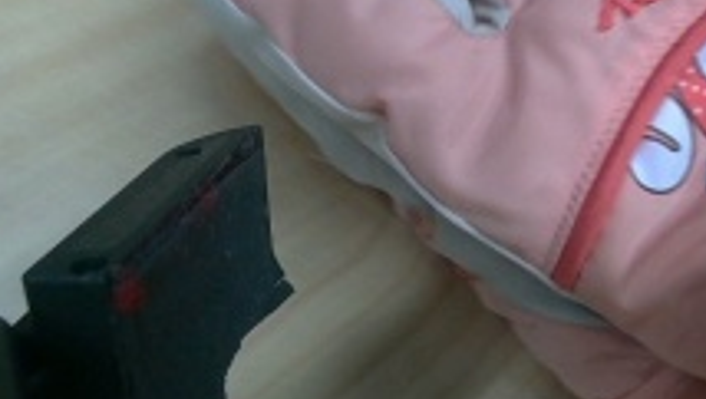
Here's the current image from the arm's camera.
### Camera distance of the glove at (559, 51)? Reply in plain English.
The glove at (559, 51) has a depth from the camera of 9 cm.

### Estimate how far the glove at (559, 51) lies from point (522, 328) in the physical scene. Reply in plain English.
Straight-line distance, point (522, 328) to the glove at (559, 51): 6 cm.

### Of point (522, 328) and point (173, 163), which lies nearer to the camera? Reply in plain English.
Between point (522, 328) and point (173, 163), the one that comes first in depth is point (173, 163).

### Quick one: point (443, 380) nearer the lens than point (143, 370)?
no

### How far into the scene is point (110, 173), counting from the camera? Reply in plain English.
From the viewpoint of this photo, point (110, 173) is 15 cm away.

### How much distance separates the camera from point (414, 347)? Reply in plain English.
From the viewpoint of this photo, point (414, 347) is 14 cm away.

